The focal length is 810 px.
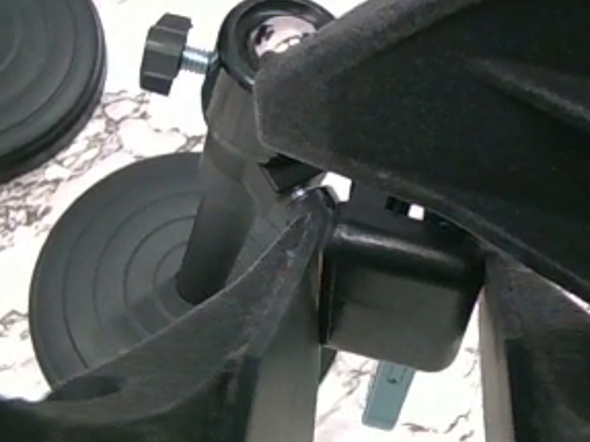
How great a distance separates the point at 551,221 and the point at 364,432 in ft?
0.76

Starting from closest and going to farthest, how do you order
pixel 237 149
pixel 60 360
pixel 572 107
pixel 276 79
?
pixel 572 107 < pixel 276 79 < pixel 237 149 < pixel 60 360

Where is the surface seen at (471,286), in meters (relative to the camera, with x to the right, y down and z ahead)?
(0.026, 0.010, 0.119)

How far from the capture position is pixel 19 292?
1.014 feet

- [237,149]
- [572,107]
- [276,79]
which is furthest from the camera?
[237,149]

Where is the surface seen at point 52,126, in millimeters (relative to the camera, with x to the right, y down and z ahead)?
(-89, -36, 319)

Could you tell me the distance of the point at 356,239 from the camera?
0.389 ft

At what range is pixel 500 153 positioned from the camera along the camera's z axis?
0.299ft

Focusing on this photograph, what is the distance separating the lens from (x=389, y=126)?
9.7 cm

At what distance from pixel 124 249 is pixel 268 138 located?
0.677 ft

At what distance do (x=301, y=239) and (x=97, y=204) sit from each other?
0.638ft

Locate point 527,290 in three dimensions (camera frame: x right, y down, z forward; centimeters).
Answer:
(3.1, 0.9, 10.4)

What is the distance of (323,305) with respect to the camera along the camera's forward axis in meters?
0.13

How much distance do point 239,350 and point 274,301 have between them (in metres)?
0.02

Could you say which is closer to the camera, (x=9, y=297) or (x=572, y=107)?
(x=572, y=107)

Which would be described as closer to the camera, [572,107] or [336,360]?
[572,107]

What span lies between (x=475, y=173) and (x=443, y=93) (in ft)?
0.04

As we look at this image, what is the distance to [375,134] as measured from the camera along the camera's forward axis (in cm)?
9.9

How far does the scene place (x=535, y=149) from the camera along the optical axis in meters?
0.09

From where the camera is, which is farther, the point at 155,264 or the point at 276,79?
the point at 155,264

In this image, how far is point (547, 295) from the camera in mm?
103

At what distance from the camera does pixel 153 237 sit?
30.9cm

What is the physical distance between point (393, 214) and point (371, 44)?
0.123ft
